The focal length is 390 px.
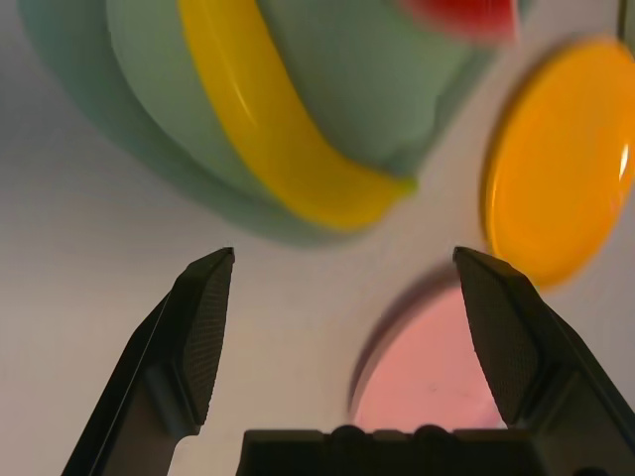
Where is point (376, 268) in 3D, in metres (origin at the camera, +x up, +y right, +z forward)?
(-0.021, 0.045, 0.273)

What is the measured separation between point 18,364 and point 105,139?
4.65 inches

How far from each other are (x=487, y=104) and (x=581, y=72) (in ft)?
0.292

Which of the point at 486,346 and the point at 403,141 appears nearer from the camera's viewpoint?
the point at 486,346

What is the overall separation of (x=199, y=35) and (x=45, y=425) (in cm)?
21.0

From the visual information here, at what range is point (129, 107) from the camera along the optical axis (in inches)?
7.00

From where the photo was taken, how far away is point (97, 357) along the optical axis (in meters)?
0.204

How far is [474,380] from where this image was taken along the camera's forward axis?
35.4 cm

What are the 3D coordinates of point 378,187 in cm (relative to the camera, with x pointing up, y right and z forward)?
(2.9, 3.9, 22.8)

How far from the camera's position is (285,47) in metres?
0.199

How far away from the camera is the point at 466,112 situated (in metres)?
0.270

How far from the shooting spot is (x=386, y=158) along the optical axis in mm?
250

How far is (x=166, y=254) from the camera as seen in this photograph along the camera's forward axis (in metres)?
0.205

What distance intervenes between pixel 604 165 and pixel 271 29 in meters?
0.322

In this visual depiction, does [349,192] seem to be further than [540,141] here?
No

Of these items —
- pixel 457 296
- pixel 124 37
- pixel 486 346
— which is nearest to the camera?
pixel 486 346

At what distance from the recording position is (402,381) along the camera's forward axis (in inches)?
12.15

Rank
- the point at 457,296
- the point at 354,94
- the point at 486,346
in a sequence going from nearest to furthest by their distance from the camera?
the point at 486,346 → the point at 354,94 → the point at 457,296

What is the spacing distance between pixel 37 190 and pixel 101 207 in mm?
26

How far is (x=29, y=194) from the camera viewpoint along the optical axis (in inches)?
6.73

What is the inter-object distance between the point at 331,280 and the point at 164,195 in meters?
0.118

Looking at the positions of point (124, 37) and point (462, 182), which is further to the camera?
point (462, 182)

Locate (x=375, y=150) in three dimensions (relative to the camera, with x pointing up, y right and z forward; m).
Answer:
(0.055, 0.039, 0.244)
